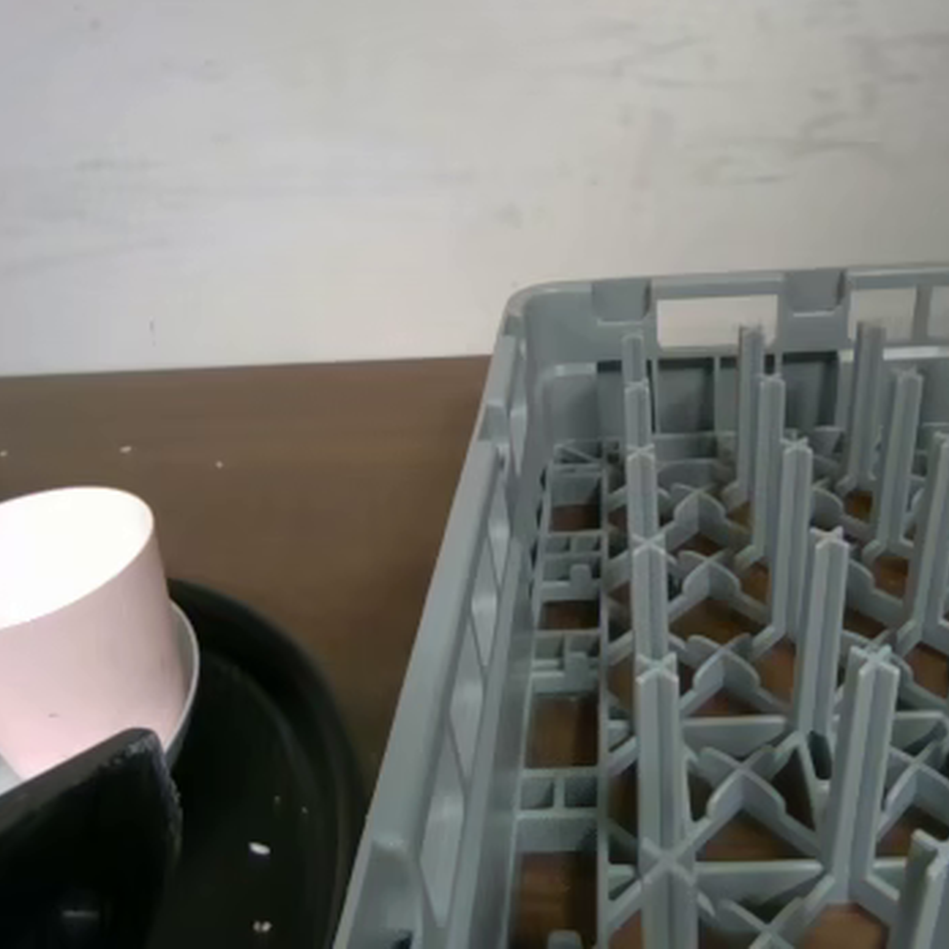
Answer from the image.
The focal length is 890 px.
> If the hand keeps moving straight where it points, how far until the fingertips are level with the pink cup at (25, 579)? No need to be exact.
8 inches
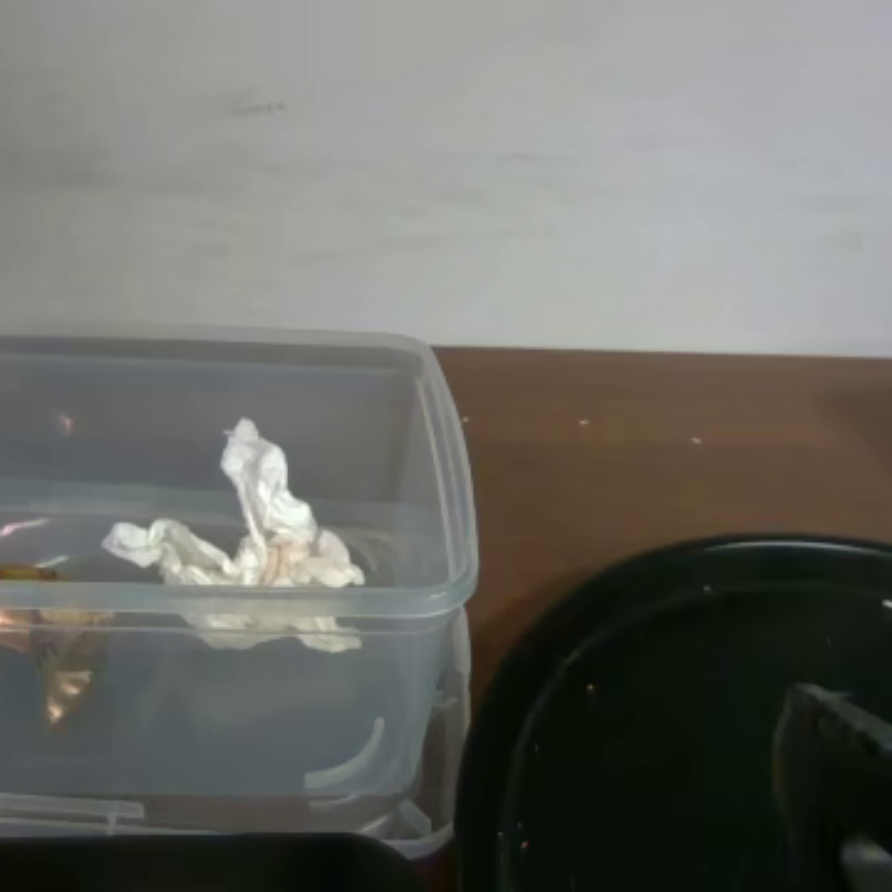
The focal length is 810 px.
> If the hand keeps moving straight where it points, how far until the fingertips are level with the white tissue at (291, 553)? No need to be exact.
8 inches
